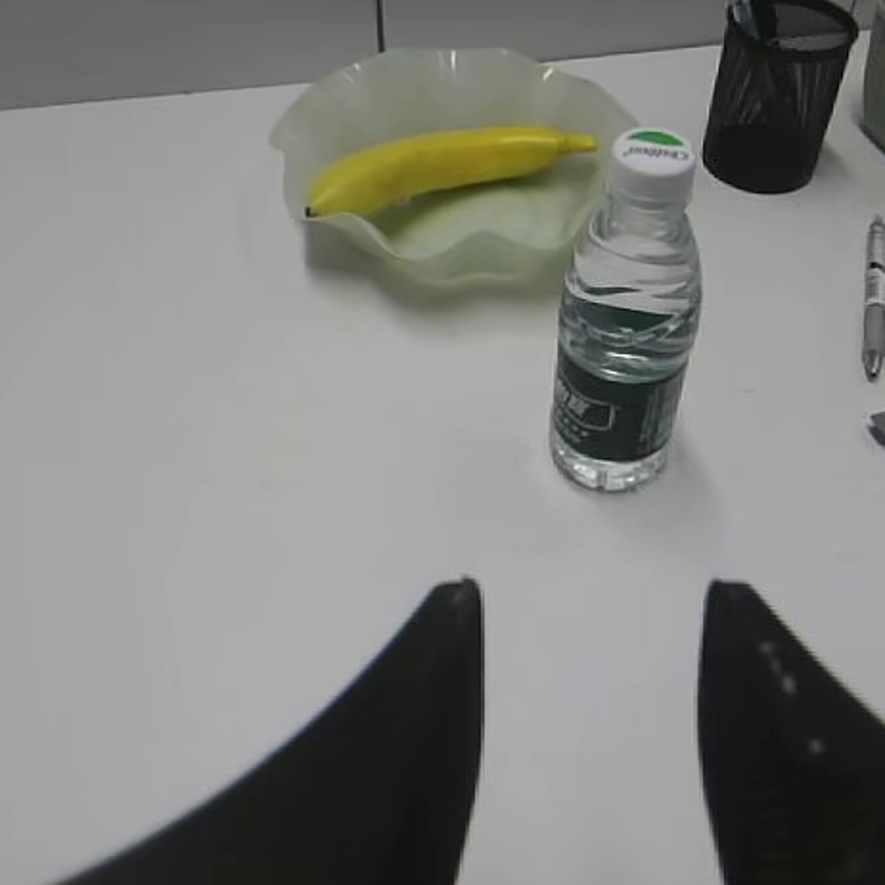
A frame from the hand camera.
The vertical direction in the picture that takes the bottle to the cap at column 652, row 158 is up.
The side of the image the cap at column 652, row 158 must move toward to reach the banana is the left.
Increasing the gripper's distance from the bottle requires a lateral move to the left.
toward the banana, the camera-relative depth direction for the cap at column 652, row 158: farther
